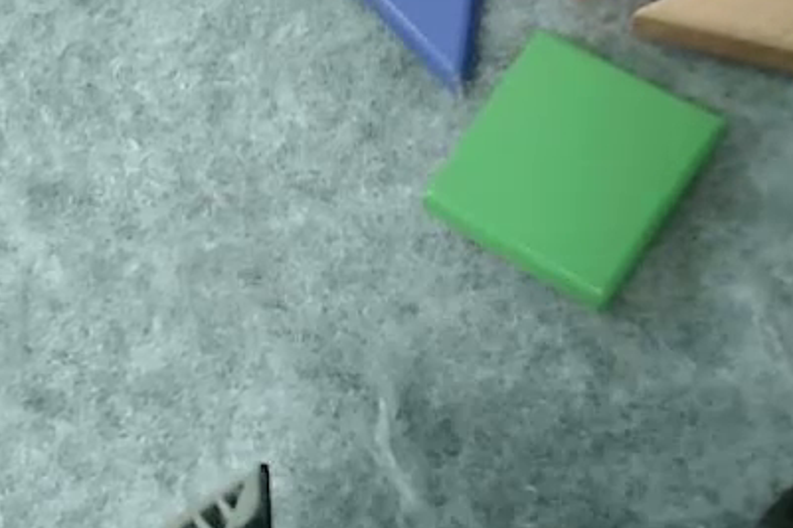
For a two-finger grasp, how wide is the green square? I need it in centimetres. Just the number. 3.4
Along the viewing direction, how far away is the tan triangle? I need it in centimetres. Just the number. 14.0
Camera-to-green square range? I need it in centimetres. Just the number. 14.3
